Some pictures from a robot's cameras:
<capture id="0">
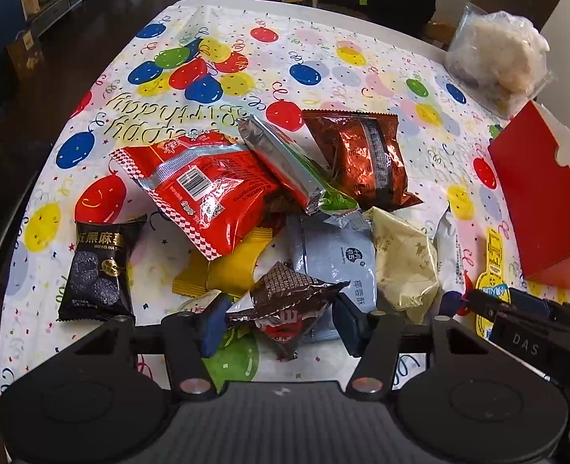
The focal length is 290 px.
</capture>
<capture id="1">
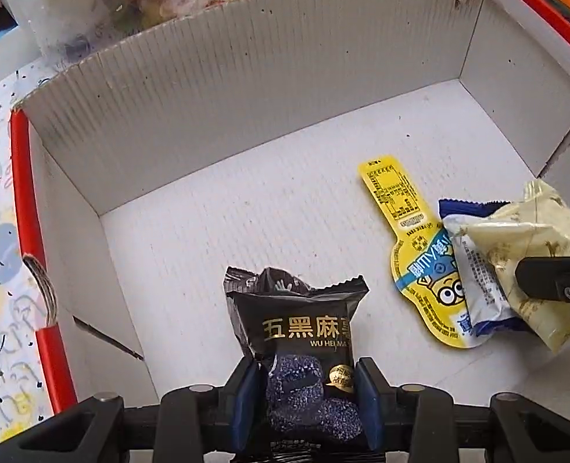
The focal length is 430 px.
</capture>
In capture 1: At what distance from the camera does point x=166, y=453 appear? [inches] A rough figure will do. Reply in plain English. The camera's distance to point x=166, y=453 comes out to 3 inches.
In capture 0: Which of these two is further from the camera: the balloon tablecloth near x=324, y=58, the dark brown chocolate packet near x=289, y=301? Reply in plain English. Ranking the balloon tablecloth near x=324, y=58 and the dark brown chocolate packet near x=289, y=301 by depth, the farther comes out as the balloon tablecloth.
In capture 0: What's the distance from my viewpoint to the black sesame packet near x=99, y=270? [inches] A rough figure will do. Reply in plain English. The black sesame packet near x=99, y=270 sits 6 inches from the camera.
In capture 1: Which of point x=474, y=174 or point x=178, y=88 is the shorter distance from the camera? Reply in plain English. Out of point x=474, y=174 and point x=178, y=88, closest to the camera is point x=178, y=88.
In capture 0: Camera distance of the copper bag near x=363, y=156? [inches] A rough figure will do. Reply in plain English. The copper bag near x=363, y=156 is at a depth of 8 inches.
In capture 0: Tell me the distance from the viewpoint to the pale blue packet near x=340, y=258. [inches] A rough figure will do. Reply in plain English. The camera is separated from the pale blue packet near x=340, y=258 by 8 inches.
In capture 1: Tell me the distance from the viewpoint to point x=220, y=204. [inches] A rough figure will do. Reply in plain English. The estimated depth of point x=220, y=204 from the camera is 10 inches.
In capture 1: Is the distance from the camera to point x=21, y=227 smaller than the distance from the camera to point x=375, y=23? Yes.
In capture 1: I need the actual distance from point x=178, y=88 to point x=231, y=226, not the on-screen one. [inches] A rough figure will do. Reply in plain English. The 3D distance between point x=178, y=88 and point x=231, y=226 comes to 3 inches.
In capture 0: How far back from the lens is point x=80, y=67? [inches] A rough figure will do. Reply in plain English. The camera is separated from point x=80, y=67 by 50 inches.
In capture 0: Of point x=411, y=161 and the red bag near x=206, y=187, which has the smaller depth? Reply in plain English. Between point x=411, y=161 and the red bag near x=206, y=187, the lens is nearest to the red bag near x=206, y=187.
